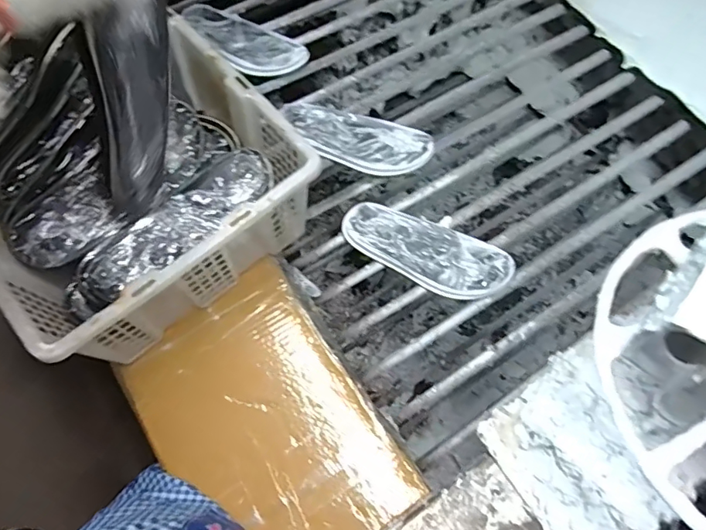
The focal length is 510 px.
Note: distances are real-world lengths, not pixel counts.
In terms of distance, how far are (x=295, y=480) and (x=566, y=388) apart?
324 mm

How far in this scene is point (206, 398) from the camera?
626mm

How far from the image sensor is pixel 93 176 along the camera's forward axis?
57.4cm

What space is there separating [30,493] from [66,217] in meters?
0.879

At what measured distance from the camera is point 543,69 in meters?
1.198

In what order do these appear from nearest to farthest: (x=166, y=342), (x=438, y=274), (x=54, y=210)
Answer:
(x=54, y=210), (x=166, y=342), (x=438, y=274)

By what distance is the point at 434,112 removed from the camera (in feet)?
4.414

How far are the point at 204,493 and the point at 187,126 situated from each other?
43.0 centimetres

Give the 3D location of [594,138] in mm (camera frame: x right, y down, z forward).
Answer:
(420, -221, 889)

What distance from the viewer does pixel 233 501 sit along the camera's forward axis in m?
0.568

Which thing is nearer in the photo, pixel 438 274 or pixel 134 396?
pixel 134 396

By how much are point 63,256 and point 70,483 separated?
2.677 feet

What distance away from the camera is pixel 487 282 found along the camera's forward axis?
0.715 meters

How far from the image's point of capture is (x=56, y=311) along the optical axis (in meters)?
0.580

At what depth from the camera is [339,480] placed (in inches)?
22.72

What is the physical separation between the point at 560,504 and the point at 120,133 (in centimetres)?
57.5

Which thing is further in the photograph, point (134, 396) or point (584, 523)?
point (134, 396)

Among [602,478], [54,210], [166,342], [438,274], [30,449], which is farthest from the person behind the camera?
[30,449]

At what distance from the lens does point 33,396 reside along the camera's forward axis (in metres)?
1.256

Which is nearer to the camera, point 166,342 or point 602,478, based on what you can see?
point 602,478

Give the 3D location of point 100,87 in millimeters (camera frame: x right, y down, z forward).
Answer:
(-217, -152, 439)

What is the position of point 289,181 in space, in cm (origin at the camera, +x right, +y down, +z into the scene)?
(-7.0, -9.1, 55.9)

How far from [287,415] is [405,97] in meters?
0.931
